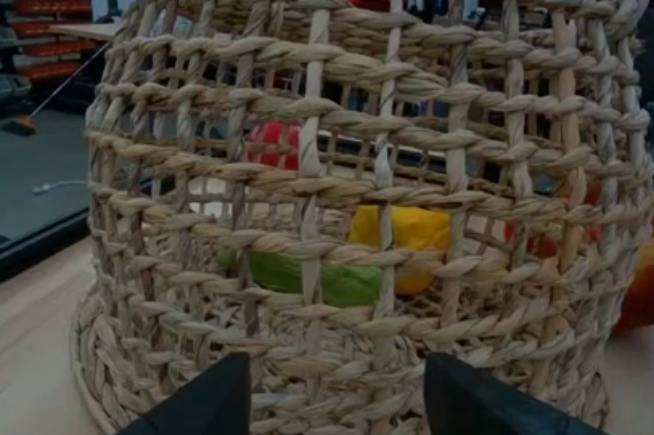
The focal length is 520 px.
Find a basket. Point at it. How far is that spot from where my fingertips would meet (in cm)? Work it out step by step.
Where the fingertips would meet: at (346, 379), depth ~ 11.0 cm
Basket: at (474, 126), depth ~ 20.0 cm
Forward = object depth - fingertip depth = 20.0 - 11.0 = 9.0 cm
Right of the fingertips ~ 5.8 cm
Down from the fingertips ~ -8.2 cm
Straight-line distance = sqrt(forward**2 + right**2 + down**2) = sqrt(9.0**2 + 5.8**2 + (-8.2)**2) = 13.5 cm
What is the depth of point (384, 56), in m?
0.20
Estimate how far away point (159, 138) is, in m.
0.22
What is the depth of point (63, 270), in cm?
43.6
